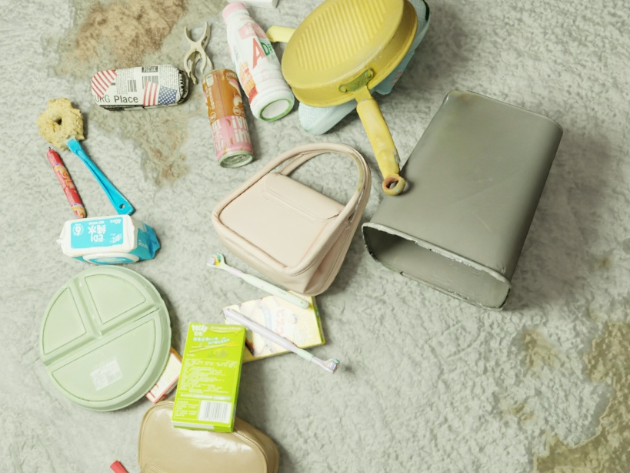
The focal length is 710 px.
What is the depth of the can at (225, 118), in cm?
110.3
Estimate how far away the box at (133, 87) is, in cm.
114.8
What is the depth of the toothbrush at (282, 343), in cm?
101.7
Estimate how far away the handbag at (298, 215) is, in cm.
103.1
